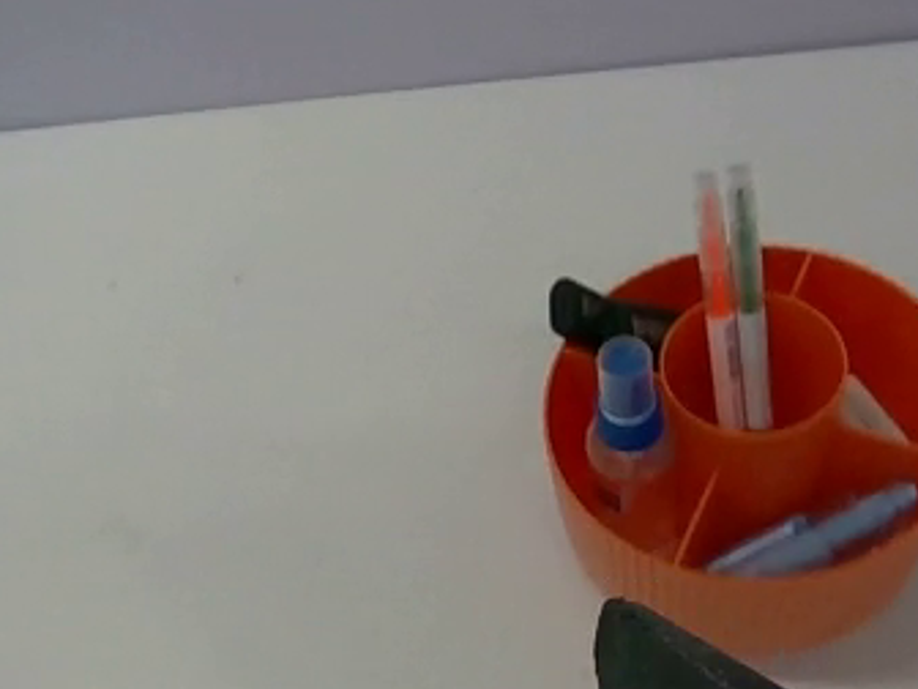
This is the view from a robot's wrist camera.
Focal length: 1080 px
teleop check: sideways distance from claw to the orange tub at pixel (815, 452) (cm)?
right by 18cm
How far does the hand need to go straight ahead to be even with the orange tub (cm)?
17cm
